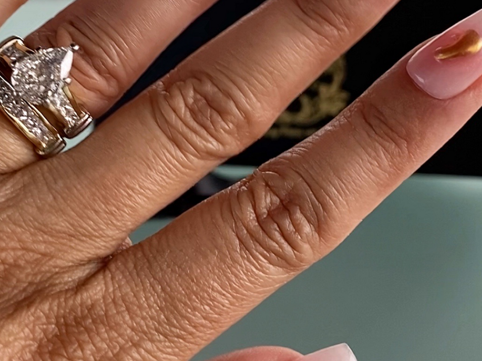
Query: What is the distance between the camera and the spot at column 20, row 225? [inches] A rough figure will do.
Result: Somewhere near 7 in.
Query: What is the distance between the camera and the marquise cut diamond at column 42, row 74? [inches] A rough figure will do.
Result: Somewhere near 7 in.
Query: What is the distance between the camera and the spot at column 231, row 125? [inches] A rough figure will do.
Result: Somewhere near 7 in.
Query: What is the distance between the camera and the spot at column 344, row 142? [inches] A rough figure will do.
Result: Somewhere near 7 in.
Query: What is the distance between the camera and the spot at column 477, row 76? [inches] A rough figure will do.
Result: Somewhere near 7 in.
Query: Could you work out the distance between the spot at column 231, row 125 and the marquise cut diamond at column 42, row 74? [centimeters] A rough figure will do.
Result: Around 4 cm.
